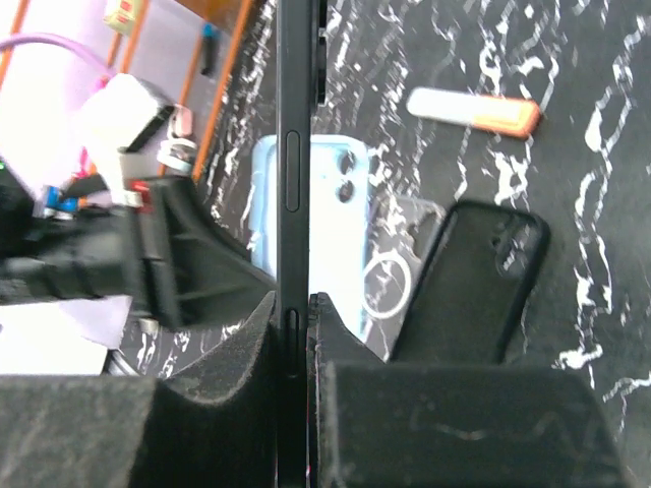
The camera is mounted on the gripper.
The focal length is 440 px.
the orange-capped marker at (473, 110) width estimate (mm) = 24
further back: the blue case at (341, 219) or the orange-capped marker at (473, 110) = orange-capped marker
